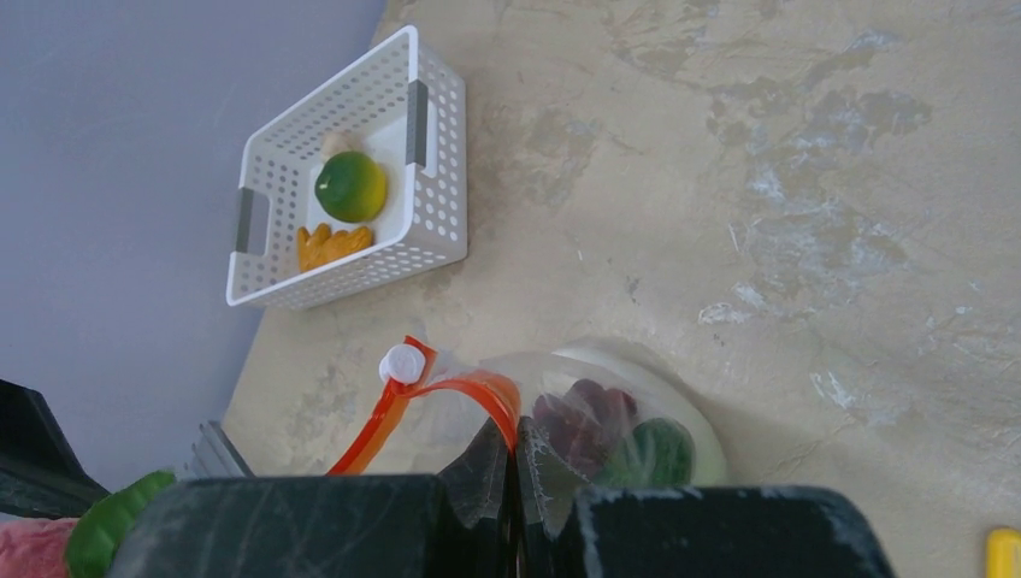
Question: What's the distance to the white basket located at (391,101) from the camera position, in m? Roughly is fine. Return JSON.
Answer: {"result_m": 0.55}

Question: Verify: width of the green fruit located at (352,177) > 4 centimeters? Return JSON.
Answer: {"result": true}

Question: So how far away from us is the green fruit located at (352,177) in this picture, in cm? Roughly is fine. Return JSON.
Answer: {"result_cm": 54}

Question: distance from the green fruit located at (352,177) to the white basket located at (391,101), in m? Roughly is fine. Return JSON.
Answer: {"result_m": 0.09}

